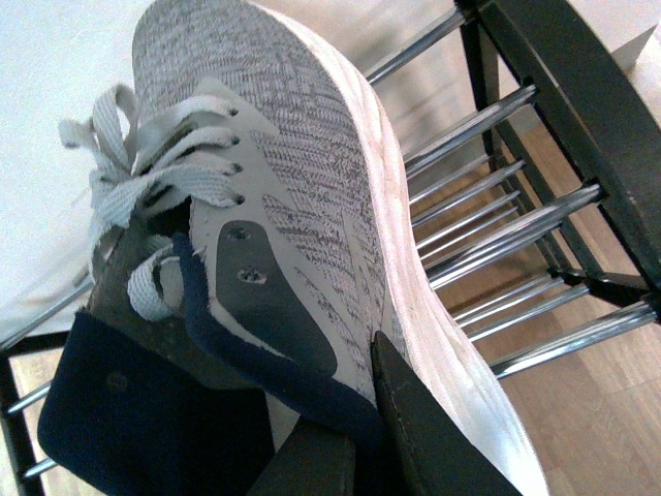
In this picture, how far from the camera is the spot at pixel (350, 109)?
13.8 cm
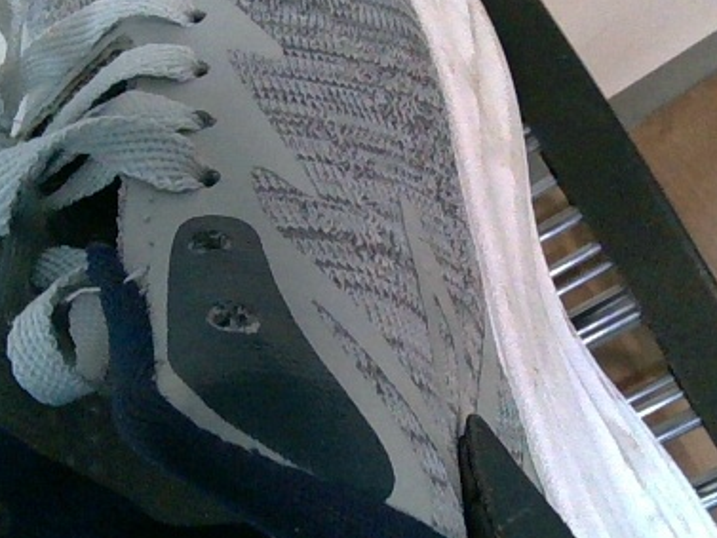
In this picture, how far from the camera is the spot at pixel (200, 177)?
10.0 cm
